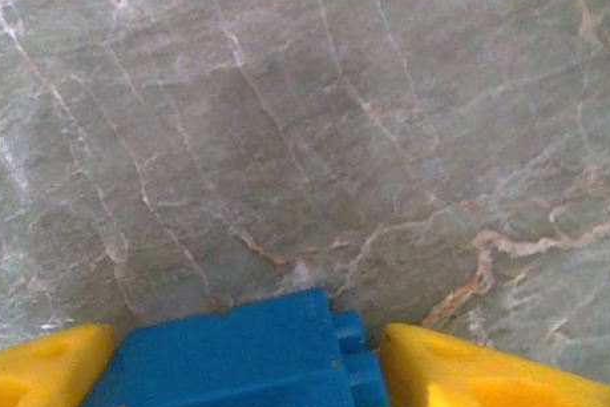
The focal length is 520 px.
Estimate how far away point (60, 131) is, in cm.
9.8
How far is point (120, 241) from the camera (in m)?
0.099
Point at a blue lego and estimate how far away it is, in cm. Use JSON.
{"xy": [266, 387], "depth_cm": 6.7}
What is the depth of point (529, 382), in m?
0.070
